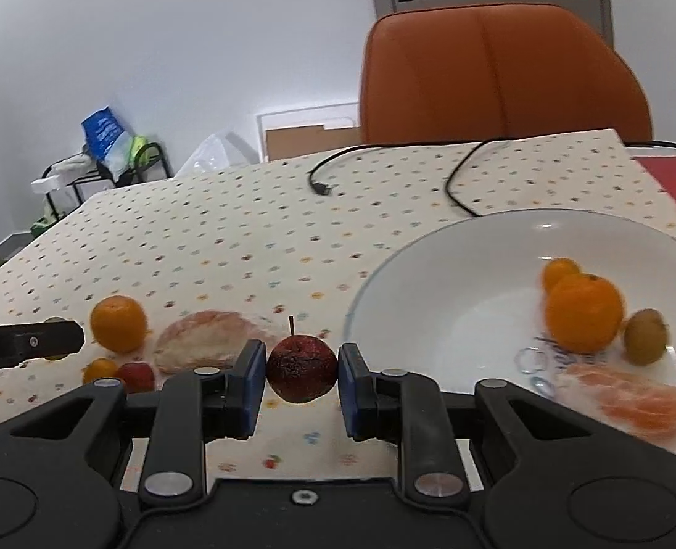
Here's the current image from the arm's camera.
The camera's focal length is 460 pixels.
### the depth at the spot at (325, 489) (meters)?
0.059

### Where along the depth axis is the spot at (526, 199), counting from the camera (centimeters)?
36.7

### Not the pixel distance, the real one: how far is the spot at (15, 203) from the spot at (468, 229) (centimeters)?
282.1

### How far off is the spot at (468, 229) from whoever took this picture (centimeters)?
27.4

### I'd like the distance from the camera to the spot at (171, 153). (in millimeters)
1896

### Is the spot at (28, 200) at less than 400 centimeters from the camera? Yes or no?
yes

